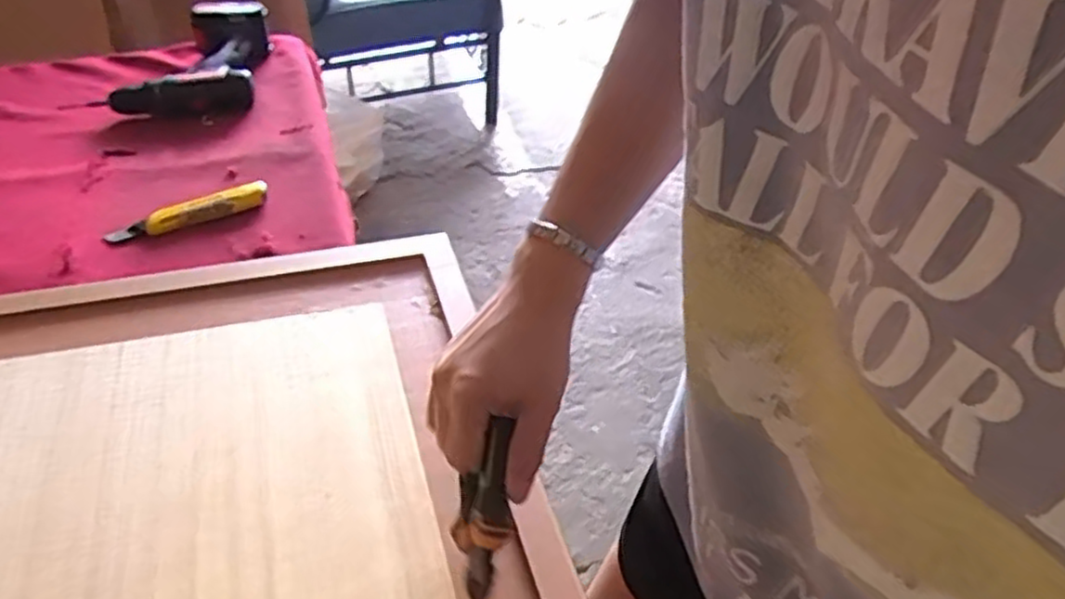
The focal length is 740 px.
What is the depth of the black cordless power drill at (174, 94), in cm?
102.9
